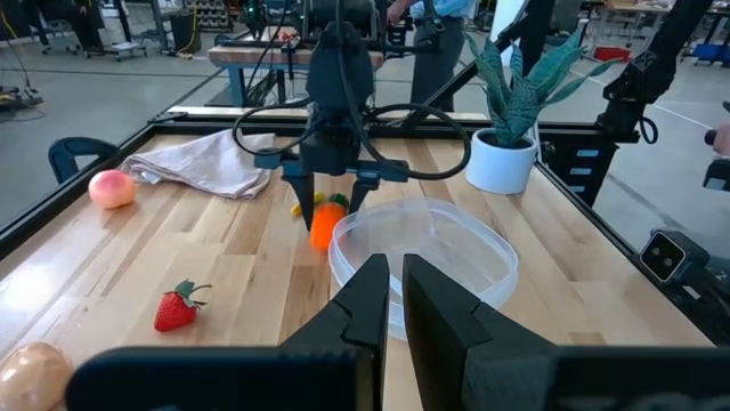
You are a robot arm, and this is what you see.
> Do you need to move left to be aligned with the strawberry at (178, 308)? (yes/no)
Yes.
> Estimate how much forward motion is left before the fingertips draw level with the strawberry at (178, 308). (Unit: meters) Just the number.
0.179
